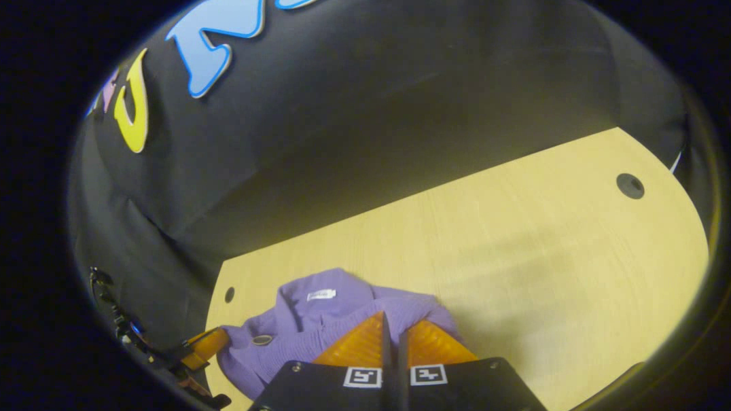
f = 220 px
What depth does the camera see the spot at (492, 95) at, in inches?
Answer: 8.7 inches
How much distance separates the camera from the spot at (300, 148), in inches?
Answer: 11.9 inches
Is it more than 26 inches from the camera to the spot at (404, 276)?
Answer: no
